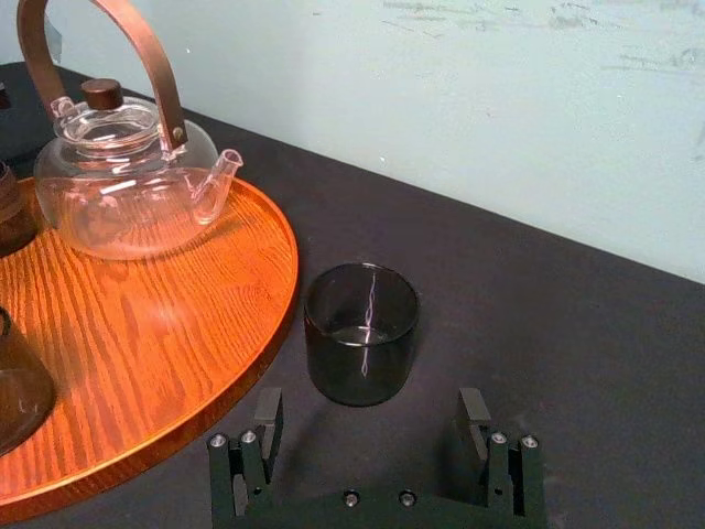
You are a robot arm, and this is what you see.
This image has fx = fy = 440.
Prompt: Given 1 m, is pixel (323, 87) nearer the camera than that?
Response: yes

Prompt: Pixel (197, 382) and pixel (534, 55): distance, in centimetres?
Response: 34.3 cm

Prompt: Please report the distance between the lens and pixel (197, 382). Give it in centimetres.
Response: 26.5 cm

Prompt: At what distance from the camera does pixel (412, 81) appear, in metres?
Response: 0.406 m

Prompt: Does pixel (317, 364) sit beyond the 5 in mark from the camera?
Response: yes

